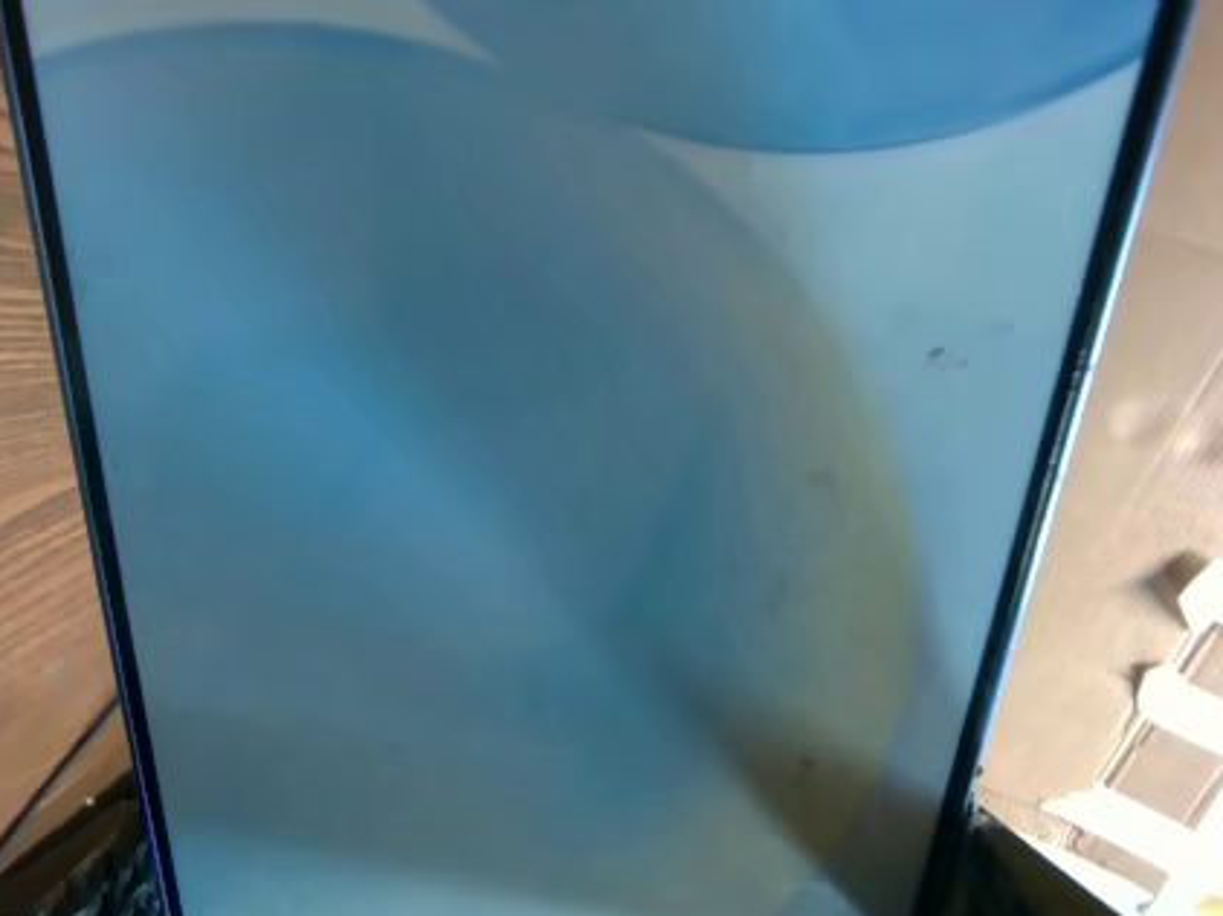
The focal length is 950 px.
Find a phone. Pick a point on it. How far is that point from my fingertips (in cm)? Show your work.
Where the fingertips would meet: pixel (496, 856), depth ≈ 9.5 cm
Phone: pixel (578, 302), depth ≈ 6.9 cm
Ahead = object depth - fingertip depth = 6.9 - 9.5 = -2.6 cm
Right of the fingertips ≈ 0.6 cm
Down from the fingertips ≈ -5.0 cm
Total distance = √(ahead² + right² + down²) = √((-2.6)² + 0.6² + (-5.0)²) = 5.7 cm
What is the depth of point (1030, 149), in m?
0.064
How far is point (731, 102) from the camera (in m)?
0.064
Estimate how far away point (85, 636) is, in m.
0.418
